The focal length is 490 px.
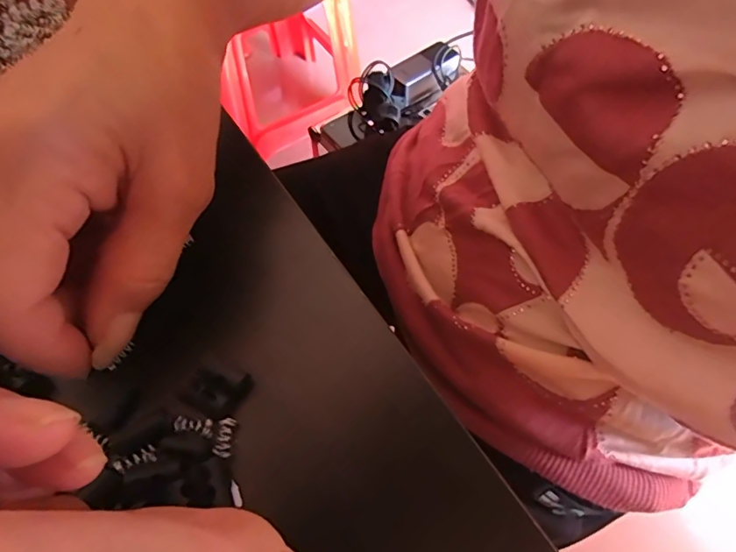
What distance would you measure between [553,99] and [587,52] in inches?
0.94

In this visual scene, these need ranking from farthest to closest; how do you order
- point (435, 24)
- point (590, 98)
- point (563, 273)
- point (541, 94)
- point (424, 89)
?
point (435, 24)
point (424, 89)
point (563, 273)
point (541, 94)
point (590, 98)

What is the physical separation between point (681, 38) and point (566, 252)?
0.364 ft

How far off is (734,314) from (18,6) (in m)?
0.38

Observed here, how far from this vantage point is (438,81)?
863 mm

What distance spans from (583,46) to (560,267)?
4.27 inches

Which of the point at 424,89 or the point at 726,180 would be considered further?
the point at 424,89

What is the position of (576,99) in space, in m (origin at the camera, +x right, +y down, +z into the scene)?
(0.085, -0.072, 0.201)

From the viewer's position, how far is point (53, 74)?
13.2cm

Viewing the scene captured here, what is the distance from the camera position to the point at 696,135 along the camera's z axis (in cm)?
17.5

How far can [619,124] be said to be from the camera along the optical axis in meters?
0.19

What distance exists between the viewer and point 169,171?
14.9 cm

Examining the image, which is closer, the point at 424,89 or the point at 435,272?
the point at 435,272

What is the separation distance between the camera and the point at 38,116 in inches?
4.80

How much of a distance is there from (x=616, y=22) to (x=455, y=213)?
0.13m

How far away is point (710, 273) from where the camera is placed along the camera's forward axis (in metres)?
0.19

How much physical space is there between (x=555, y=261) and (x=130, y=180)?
0.21m

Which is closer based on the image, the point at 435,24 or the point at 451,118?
the point at 451,118

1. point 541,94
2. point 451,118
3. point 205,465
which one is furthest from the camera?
point 451,118

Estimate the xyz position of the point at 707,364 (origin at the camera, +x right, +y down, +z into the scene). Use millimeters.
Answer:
(141, 36, 203)

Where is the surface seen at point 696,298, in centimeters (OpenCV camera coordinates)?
(13.0, 0.9, 19.5)

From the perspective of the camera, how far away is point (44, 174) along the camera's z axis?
12.2 centimetres

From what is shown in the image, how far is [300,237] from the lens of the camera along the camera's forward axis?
10.02 inches
